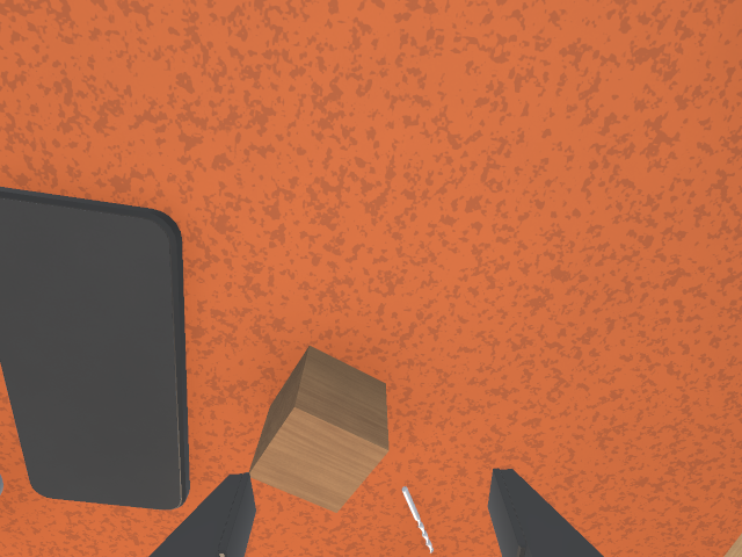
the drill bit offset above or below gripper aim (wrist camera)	8.5 cm down
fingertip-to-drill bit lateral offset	2.4 cm to the right
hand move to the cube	1.7 cm to the left / 0.7 cm up / 1.8 cm forward
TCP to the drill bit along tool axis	5.3 cm
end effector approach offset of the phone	4.9 cm
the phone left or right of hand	Left
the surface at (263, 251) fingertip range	9.3 cm
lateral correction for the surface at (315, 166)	1.9 cm to the left
